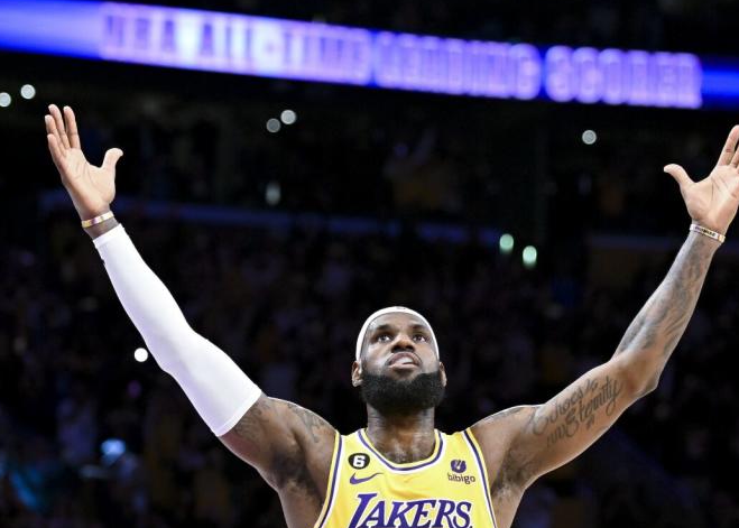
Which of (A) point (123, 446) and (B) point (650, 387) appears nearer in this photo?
(B) point (650, 387)

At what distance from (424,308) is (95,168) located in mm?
14812

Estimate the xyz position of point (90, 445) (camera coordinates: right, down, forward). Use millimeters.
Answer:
(-2865, 1864, 17349)

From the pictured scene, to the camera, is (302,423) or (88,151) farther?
(88,151)

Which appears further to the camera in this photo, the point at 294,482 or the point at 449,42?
the point at 449,42

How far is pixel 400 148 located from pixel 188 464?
8.69 meters

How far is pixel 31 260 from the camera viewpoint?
1964cm

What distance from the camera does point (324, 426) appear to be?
5.51m

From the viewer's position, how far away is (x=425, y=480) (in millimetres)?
5315

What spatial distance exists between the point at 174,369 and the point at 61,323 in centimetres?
1350

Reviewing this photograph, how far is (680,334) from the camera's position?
220 inches

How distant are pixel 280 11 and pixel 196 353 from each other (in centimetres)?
1825

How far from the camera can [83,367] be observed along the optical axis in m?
18.0

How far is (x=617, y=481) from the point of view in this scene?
20.2m

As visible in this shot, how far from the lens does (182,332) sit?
522 cm

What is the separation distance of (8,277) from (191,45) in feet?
16.6

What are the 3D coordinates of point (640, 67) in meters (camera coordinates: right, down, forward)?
(3.99, -2.89, 24.69)

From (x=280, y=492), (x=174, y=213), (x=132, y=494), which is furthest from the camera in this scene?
(x=174, y=213)

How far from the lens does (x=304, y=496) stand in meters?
5.34

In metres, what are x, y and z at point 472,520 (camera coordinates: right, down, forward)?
(0.32, 0.81, 5.29)

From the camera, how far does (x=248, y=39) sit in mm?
22710

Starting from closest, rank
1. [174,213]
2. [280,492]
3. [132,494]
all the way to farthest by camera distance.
[280,492] → [132,494] → [174,213]

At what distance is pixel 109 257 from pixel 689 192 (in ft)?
6.39
